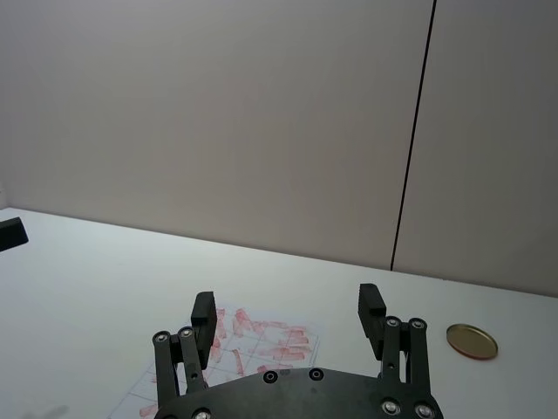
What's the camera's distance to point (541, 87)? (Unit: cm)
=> 47.8 cm
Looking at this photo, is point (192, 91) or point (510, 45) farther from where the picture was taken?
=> point (192, 91)
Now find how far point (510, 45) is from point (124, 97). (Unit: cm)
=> 66.0 cm
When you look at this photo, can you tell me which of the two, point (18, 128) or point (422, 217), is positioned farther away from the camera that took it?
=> point (18, 128)
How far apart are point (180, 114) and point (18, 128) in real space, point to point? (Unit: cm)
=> 43.7 cm
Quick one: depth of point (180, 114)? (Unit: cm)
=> 65.7 cm
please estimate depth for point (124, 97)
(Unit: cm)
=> 67.9 cm
